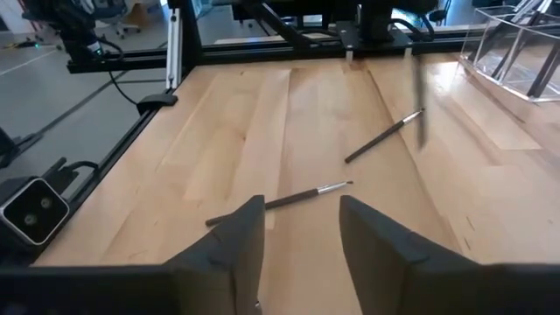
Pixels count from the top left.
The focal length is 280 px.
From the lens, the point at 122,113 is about 89 inches away.
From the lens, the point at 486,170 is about 11 inches away.
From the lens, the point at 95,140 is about 77 inches away.
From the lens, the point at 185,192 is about 11 inches away.
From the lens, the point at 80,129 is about 83 inches away.
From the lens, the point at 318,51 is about 22 inches away.
